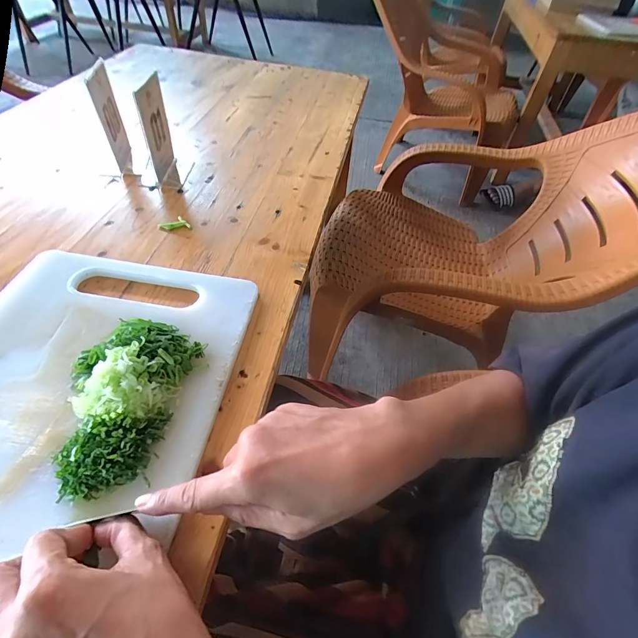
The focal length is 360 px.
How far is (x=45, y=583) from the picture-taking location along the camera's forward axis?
0.170m

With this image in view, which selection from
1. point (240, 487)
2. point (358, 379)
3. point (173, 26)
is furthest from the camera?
point (173, 26)

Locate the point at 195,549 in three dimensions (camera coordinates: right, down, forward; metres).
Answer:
(-0.084, 0.157, 0.249)

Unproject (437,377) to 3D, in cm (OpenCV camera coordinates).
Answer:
(17.4, 8.6, 53.2)

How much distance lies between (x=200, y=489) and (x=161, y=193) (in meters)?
0.433

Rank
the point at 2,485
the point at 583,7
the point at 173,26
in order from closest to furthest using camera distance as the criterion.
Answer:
1. the point at 2,485
2. the point at 583,7
3. the point at 173,26

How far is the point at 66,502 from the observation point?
25.2cm

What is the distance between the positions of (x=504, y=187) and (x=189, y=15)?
2116mm

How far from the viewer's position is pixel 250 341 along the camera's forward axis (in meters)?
0.361

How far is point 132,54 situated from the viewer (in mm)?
829

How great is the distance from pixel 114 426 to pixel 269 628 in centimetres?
26.3

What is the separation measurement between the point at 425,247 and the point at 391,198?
0.174m

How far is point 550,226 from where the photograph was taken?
83.9 centimetres

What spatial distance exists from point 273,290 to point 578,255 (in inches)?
25.62

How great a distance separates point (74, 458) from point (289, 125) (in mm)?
619

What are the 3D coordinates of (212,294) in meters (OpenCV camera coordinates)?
(-0.112, -0.026, 0.385)

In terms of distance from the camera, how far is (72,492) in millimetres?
252

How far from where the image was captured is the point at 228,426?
303 millimetres

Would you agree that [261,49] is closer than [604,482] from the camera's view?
No

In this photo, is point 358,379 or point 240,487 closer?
point 240,487

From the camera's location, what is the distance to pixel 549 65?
1319 millimetres

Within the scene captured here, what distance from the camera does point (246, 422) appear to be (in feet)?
1.009
